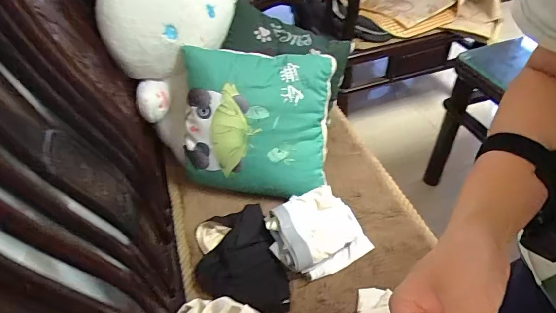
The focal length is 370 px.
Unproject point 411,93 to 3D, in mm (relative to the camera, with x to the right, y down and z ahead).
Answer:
(677, -321, 1858)

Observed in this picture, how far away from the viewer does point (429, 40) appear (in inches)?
55.22

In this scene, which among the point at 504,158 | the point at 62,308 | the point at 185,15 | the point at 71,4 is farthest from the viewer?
the point at 185,15

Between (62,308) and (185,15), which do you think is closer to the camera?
(62,308)

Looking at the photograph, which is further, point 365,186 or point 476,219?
point 365,186

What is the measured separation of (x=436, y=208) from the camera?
4.646 ft

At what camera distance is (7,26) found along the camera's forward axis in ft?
1.571

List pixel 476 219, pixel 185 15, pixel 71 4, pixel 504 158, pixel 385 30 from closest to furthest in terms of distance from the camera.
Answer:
pixel 476 219
pixel 504 158
pixel 71 4
pixel 185 15
pixel 385 30

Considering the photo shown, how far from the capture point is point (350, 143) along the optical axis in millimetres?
951

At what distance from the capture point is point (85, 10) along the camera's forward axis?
80.4 cm

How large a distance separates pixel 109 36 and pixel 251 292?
598 mm

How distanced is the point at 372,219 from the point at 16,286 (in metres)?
0.629

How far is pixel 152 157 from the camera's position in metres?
0.822

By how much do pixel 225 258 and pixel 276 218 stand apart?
125 mm

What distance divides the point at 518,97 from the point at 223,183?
0.616 m

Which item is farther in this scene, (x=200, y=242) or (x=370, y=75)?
(x=370, y=75)

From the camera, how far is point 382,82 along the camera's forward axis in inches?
58.48

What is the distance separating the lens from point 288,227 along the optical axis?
2.360 ft

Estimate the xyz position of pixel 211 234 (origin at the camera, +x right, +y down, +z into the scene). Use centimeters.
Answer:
(-14.1, 16.6, 78.1)

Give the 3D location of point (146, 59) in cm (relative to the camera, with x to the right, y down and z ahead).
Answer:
(-29.9, -22.0, 83.1)

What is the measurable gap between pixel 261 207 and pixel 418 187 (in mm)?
819

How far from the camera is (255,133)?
2.579ft

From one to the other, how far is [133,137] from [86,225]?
30.3 centimetres
